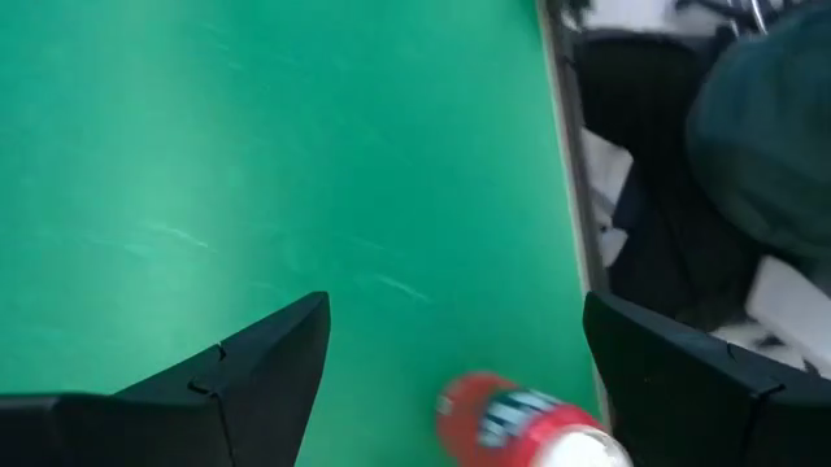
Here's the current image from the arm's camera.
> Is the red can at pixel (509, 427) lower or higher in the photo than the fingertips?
lower
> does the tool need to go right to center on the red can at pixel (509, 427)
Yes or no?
yes
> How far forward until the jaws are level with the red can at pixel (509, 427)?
~0.077 m
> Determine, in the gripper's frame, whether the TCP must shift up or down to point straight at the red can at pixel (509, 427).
down
